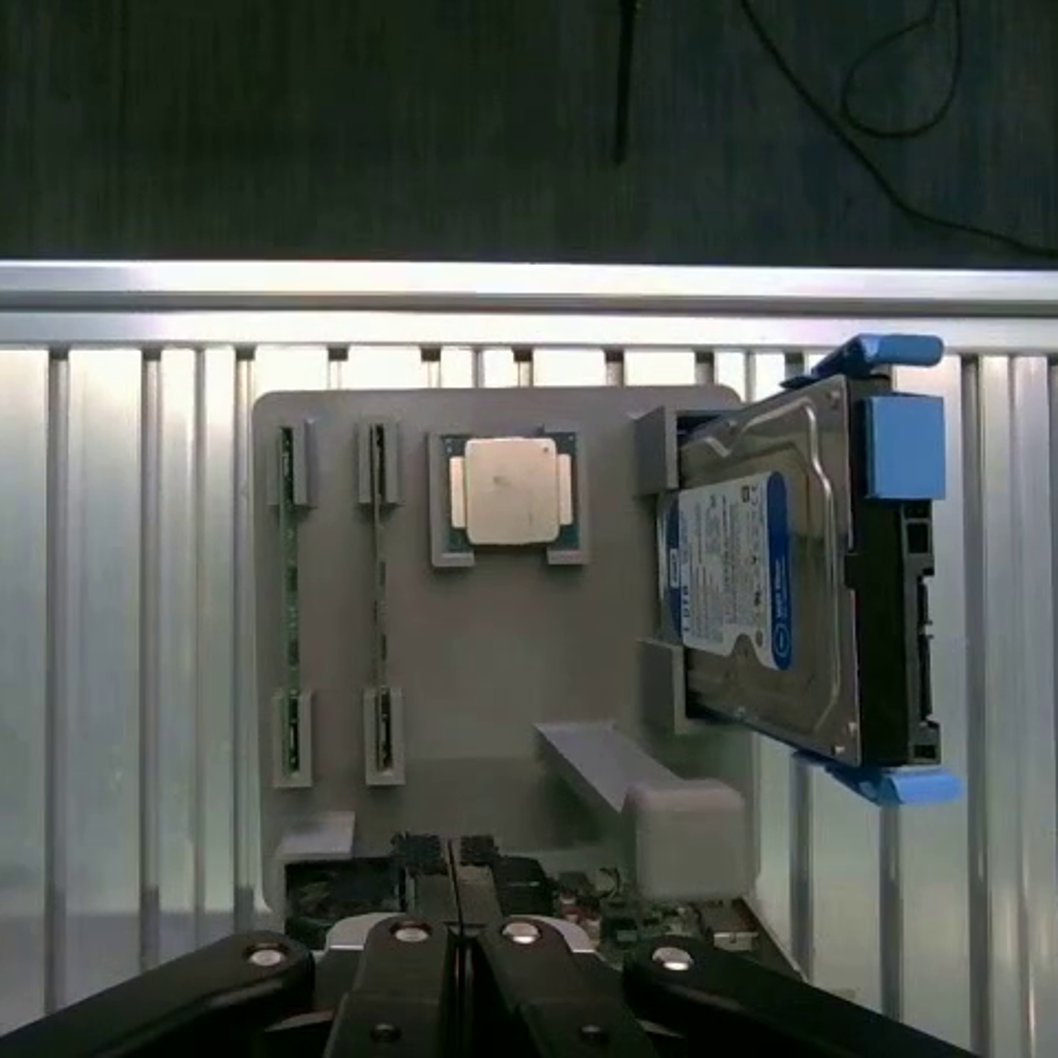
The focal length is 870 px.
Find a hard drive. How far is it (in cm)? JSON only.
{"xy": [794, 567], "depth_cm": 24.6}
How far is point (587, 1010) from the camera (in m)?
0.088
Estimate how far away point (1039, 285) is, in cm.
38.3
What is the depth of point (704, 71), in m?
1.258
